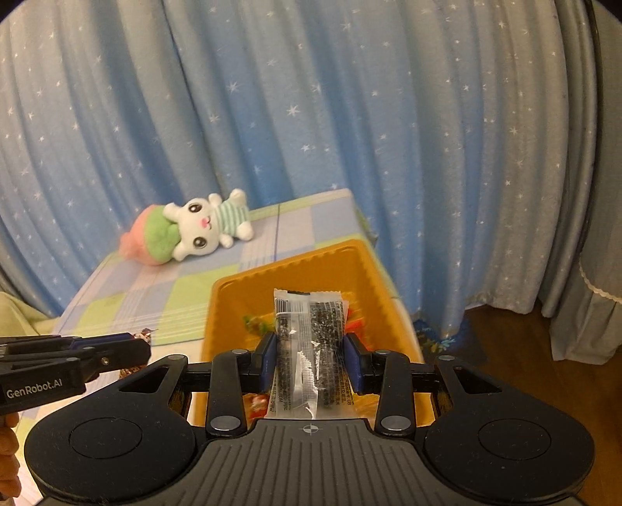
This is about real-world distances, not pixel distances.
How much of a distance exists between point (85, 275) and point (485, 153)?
1523mm

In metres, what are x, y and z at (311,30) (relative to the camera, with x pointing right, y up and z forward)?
(0.006, 0.563, 0.518)

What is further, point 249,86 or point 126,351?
point 249,86

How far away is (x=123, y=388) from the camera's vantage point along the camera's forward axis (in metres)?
0.065

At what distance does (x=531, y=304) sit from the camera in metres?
1.022

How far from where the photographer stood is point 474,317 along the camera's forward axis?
3.819 ft

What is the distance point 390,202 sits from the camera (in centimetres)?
85.8

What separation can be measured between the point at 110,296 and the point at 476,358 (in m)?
1.278

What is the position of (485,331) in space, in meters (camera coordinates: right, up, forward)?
(0.771, -0.270, 1.090)

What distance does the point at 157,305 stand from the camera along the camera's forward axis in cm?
51.3

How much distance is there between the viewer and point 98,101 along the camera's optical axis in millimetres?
573

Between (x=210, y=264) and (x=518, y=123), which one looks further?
(x=518, y=123)

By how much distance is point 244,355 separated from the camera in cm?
9.8

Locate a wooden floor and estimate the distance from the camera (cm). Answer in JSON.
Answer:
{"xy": [505, 343], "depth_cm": 101.6}

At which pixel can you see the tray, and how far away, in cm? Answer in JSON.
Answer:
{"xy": [233, 311], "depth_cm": 39.4}

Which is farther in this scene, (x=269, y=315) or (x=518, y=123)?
(x=518, y=123)

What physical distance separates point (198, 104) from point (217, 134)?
99 millimetres

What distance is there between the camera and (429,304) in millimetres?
1096

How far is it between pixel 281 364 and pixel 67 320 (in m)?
0.760
